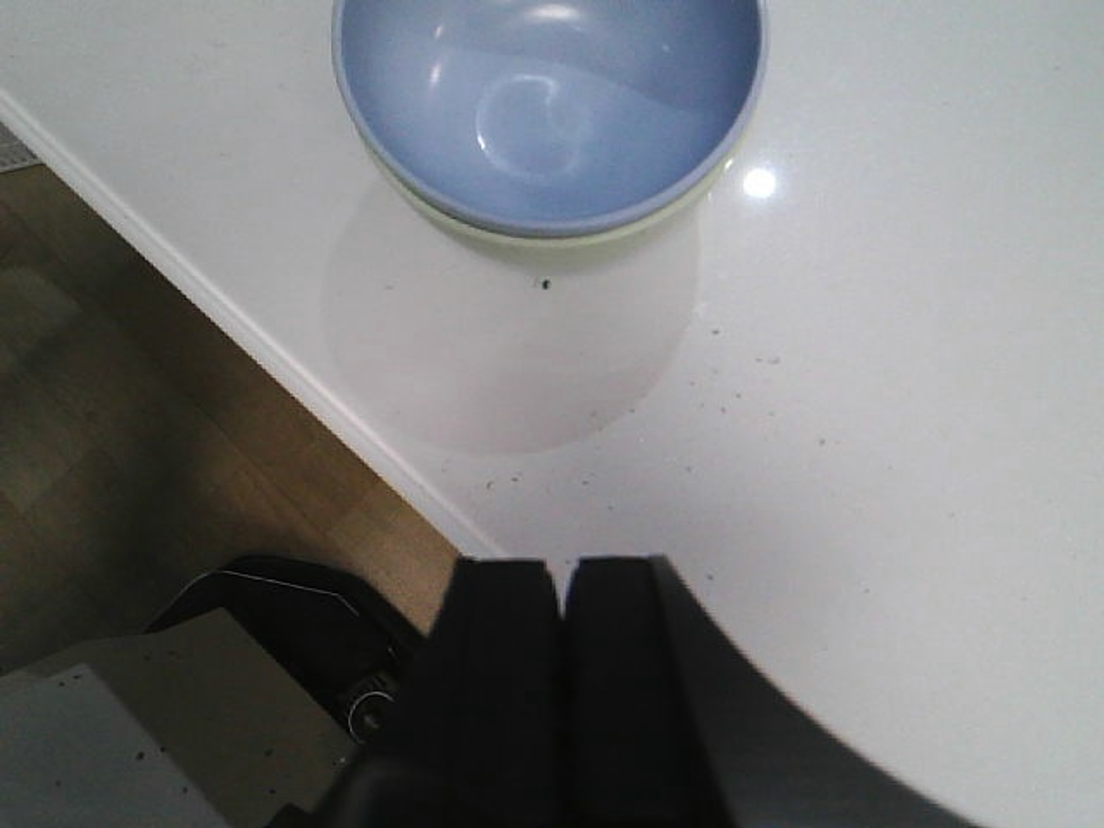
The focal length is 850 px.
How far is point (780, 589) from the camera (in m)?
0.29
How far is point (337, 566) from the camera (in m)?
1.03
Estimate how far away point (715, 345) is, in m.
0.31
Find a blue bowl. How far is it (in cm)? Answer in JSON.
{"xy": [564, 119], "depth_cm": 33.0}
